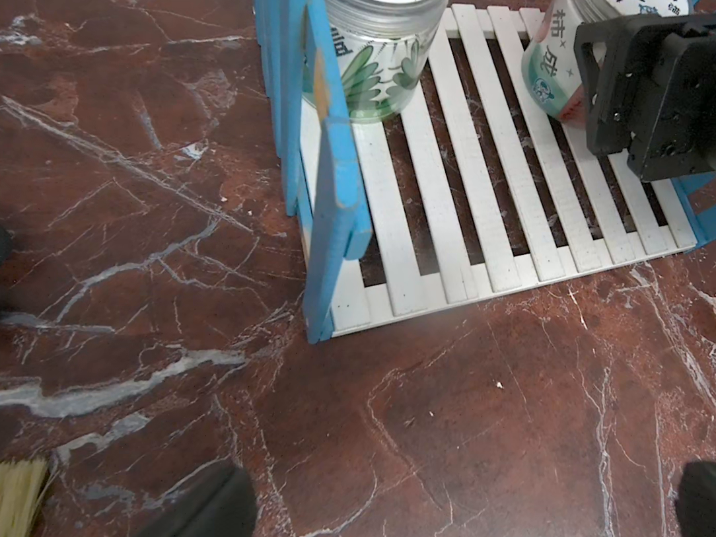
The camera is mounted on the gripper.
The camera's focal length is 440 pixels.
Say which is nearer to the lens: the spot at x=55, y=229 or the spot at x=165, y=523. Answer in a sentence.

Out of the spot at x=55, y=229 and the spot at x=165, y=523, closest to the camera is the spot at x=165, y=523.

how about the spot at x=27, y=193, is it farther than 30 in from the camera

No.

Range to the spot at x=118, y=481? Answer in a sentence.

The spot at x=118, y=481 sits 9 in from the camera.

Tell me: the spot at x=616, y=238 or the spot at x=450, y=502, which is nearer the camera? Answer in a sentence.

In this photo, of the spot at x=616, y=238 and the spot at x=450, y=502, the one closer to the camera is the spot at x=450, y=502.

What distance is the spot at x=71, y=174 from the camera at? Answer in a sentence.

The z-distance from the camera to the spot at x=71, y=174 is 11 in.

